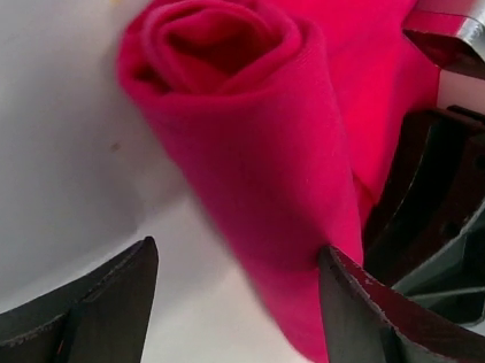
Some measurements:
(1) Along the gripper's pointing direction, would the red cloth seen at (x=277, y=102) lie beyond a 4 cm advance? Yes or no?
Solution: No
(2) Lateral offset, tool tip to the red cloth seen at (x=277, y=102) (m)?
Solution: right by 0.012
